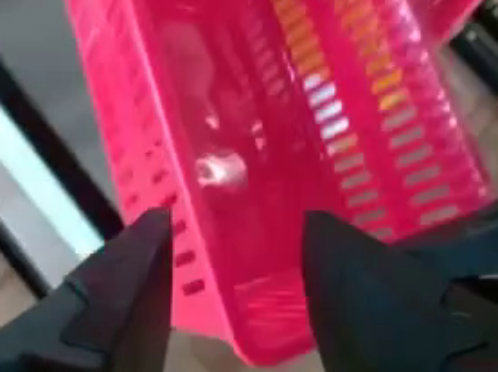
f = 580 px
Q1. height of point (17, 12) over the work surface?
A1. 2.9 inches

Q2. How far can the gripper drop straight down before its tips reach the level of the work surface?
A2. 10.6 inches

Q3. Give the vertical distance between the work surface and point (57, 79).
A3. 2.3 inches

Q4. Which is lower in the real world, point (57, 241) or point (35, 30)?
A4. Point (57, 241)

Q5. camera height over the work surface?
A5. 14.6 inches

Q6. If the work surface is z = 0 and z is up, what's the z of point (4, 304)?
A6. 0.0 inches

